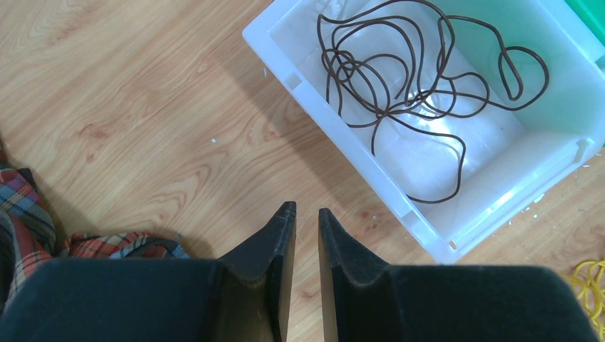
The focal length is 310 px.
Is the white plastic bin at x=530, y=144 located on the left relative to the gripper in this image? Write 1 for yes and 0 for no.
0
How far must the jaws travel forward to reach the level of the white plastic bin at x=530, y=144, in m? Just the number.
0.064
